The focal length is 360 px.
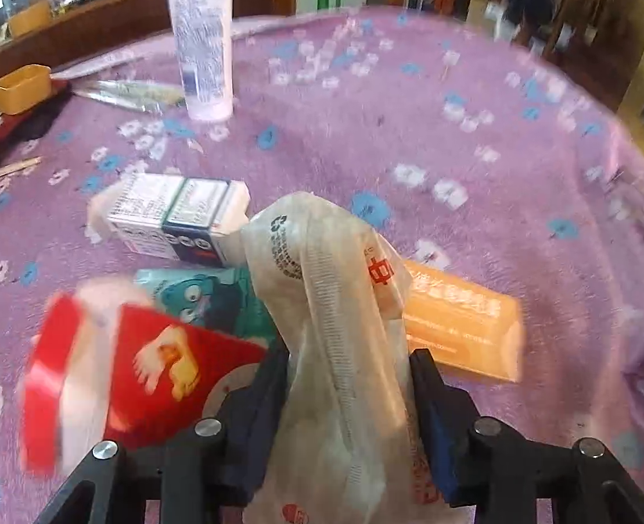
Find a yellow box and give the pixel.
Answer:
(23, 86)

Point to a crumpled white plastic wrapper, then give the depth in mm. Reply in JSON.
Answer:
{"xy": [345, 345], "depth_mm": 88}

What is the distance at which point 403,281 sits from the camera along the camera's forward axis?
113mm

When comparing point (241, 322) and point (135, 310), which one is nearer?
point (135, 310)

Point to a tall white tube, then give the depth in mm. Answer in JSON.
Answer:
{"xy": [200, 31], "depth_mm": 224}

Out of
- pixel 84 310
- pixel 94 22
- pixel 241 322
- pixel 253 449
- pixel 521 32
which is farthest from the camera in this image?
pixel 521 32

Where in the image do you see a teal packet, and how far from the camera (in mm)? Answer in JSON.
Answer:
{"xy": [200, 298], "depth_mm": 155}

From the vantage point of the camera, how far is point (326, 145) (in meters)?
0.264

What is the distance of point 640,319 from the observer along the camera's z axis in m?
0.166

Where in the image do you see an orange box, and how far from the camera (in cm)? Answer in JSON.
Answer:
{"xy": [461, 327], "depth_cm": 14.5}

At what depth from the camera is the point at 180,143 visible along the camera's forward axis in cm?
26.4

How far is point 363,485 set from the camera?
3.26 inches

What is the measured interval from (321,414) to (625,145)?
1.499 ft

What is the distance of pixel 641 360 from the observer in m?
0.149

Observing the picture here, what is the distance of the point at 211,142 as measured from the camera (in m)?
0.264

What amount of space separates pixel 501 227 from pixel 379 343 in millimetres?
170

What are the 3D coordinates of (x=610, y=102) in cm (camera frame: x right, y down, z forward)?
(181.1, -103.6, 154.8)

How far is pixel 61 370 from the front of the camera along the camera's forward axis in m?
0.092

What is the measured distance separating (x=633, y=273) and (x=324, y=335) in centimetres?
24.4

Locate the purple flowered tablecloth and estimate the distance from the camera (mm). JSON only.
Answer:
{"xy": [467, 141], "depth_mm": 280}

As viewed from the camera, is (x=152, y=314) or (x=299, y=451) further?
(x=152, y=314)

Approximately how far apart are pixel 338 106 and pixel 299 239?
24.6cm

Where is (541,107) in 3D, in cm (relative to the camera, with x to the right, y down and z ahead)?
(25.1, -18.1, 33.0)
